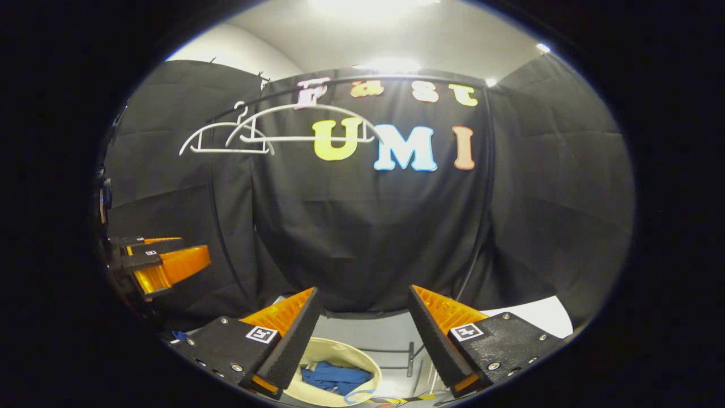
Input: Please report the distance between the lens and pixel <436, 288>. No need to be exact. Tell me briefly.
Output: Somewhere near 1.15 m.
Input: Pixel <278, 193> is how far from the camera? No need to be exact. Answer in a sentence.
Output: Pixel <278, 193> sits about 1.00 m away.
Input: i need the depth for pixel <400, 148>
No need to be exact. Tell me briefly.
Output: 0.93 m or so.
